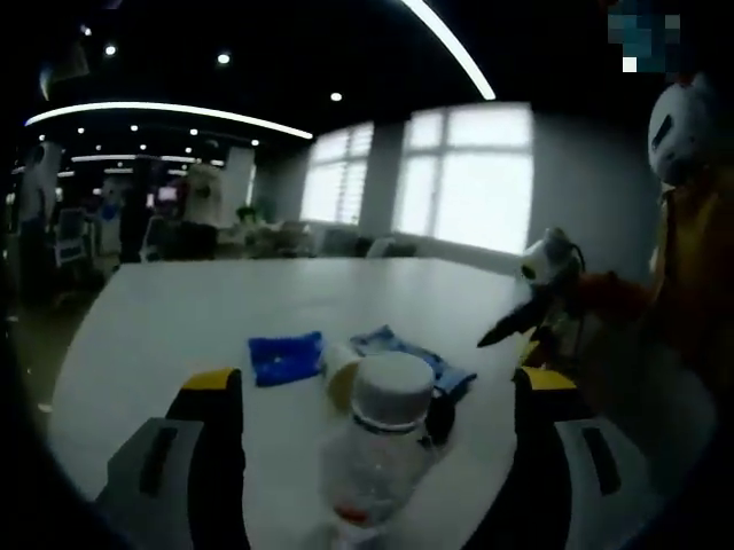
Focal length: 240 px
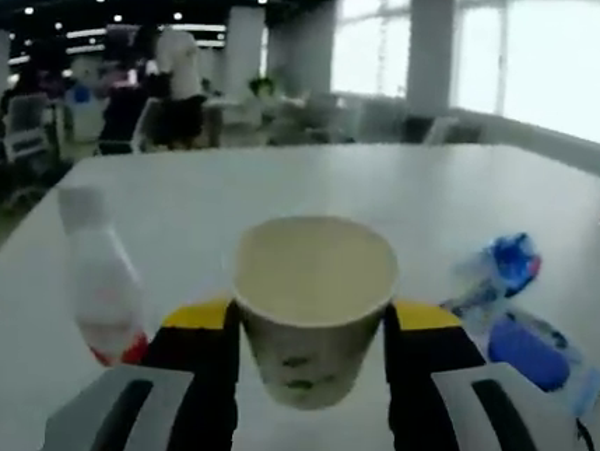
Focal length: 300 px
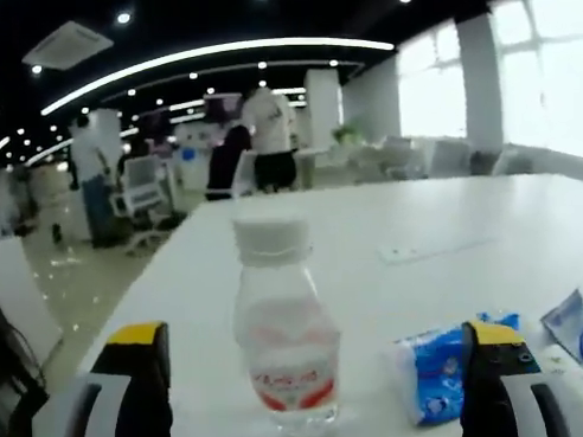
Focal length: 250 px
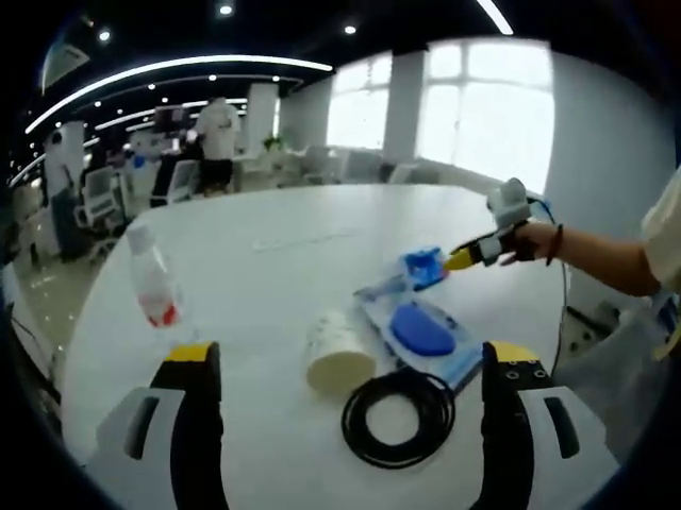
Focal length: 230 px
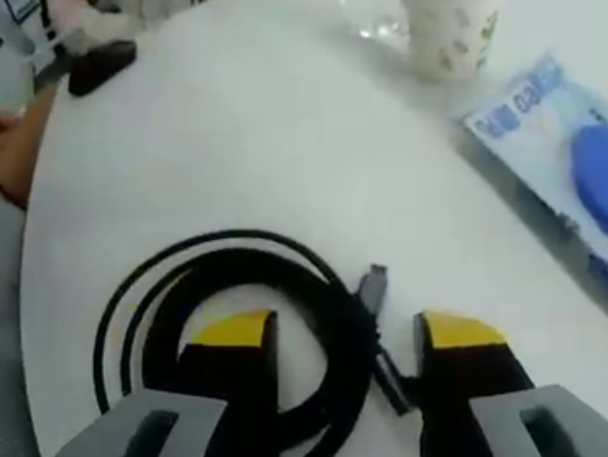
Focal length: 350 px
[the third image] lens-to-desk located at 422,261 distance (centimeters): 37
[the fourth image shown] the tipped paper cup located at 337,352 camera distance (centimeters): 19
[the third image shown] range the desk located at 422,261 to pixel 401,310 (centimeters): 14
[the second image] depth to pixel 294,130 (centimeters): 291
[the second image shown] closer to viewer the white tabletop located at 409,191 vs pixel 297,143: white tabletop located at 409,191
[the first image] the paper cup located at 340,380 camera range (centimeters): 26
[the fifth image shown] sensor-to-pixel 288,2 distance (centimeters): 34
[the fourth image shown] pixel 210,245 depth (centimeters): 48
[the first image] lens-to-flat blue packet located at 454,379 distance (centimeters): 33
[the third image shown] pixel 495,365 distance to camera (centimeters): 5
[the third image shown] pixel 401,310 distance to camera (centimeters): 27
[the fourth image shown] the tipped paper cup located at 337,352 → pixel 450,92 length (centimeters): 299
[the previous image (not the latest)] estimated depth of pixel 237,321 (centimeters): 29
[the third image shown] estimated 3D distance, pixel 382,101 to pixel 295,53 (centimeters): 203
